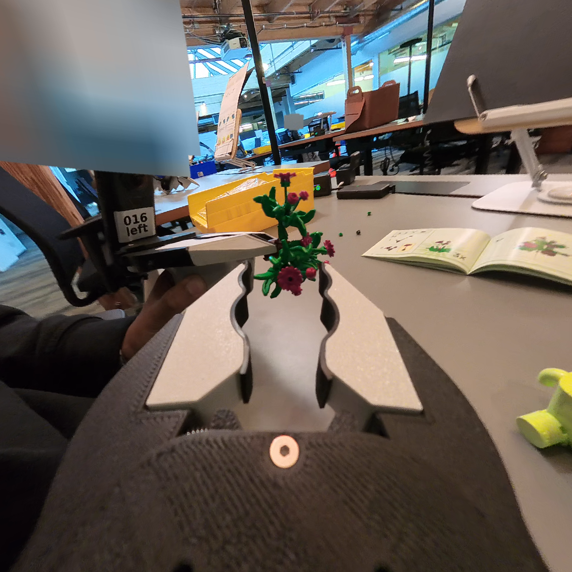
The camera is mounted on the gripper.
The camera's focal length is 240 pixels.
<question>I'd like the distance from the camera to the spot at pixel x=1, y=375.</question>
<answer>Approximately 23.4 centimeters.</answer>
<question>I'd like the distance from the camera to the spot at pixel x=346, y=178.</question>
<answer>Approximately 79.3 centimeters.</answer>
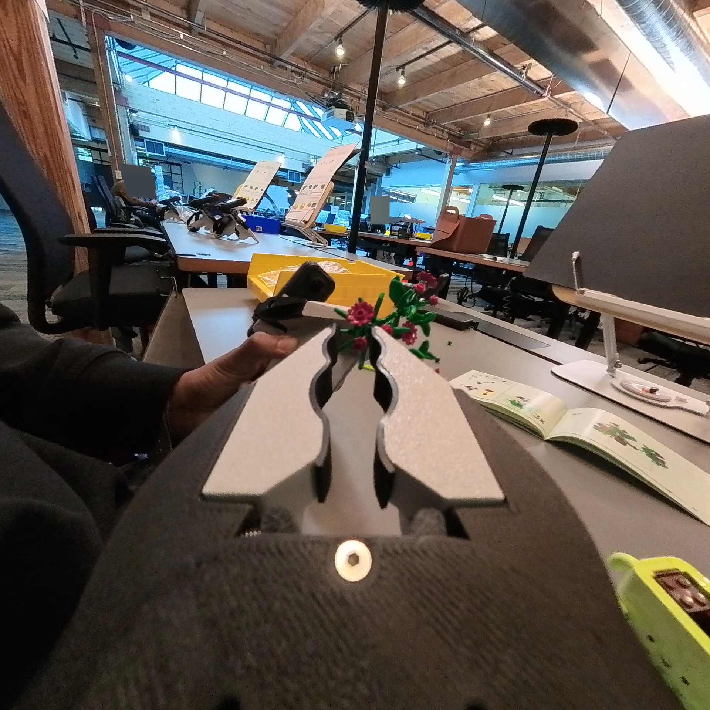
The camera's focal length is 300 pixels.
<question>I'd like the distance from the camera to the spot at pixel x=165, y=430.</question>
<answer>Approximately 25.3 centimeters.</answer>
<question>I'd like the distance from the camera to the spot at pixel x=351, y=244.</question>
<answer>Approximately 181.9 centimeters.</answer>
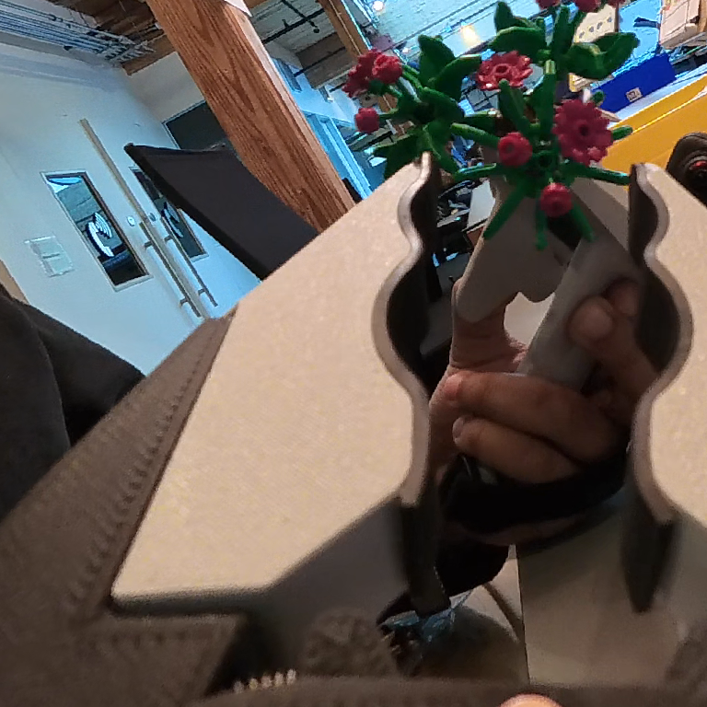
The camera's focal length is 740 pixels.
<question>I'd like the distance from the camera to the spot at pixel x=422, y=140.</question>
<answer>Approximately 18.2 centimeters.</answer>
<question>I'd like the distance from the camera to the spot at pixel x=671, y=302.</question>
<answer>Approximately 9.2 centimeters.</answer>
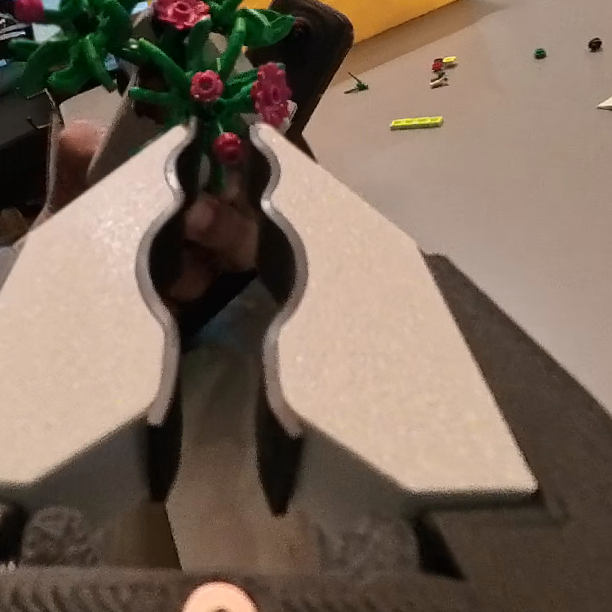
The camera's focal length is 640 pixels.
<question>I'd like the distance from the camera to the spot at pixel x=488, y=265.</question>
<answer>Approximately 27.5 centimeters.</answer>
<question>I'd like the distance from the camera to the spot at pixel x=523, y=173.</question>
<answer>Approximately 32.1 centimeters.</answer>
